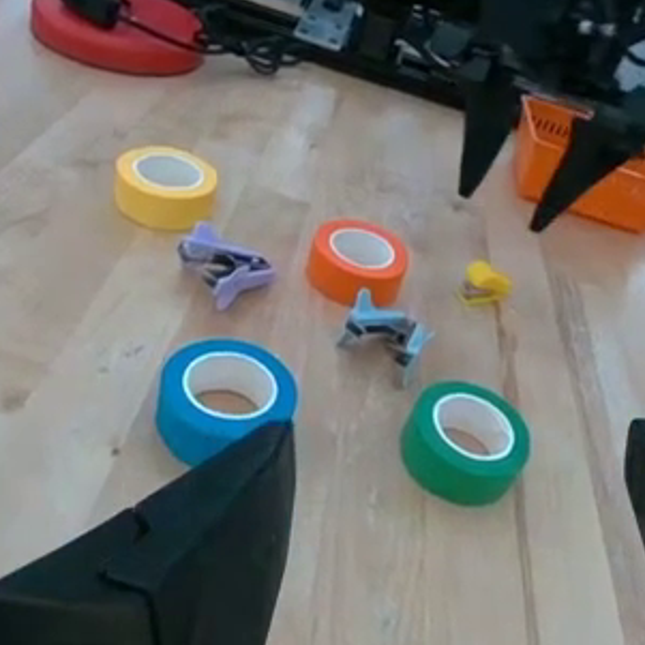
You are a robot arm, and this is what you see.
If a text caption were centered exactly between the blue tape roll at (x=219, y=365) and the green tape roll at (x=466, y=436), on which side of the caption would the green tape roll at (x=466, y=436) be: right or left?
Answer:
right
With the origin at the blue tape roll at (x=219, y=365) and x increasing to the left in the image, is the green tape roll at (x=466, y=436)'s x coordinate negative or positive?
Answer:
negative
